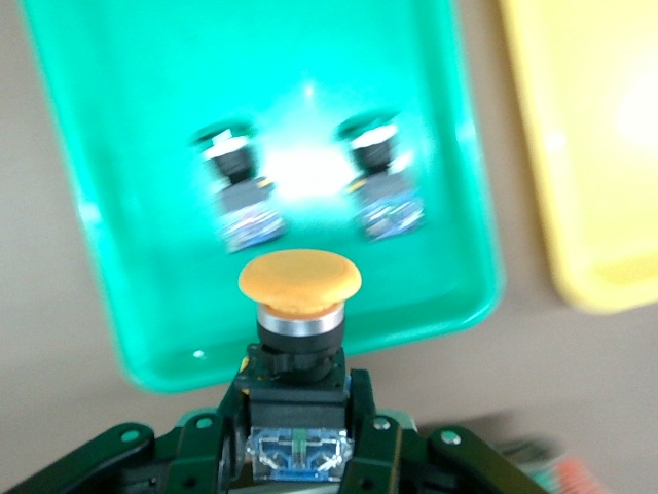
> From the camera's point of view, is the orange-capped button seen at (300,283) or the spot at pixel (528,203) farther away?
1) the spot at pixel (528,203) 2) the orange-capped button seen at (300,283)
1
> the depth at the spot at pixel (395,326)?
1) 584 millimeters 2) 271 millimeters 3) 2710 millimeters 4) 1258 millimeters
2
> Which is farther out, the spot at pixel (123,426) or the spot at pixel (369,213)?
1) the spot at pixel (369,213) 2) the spot at pixel (123,426)
1
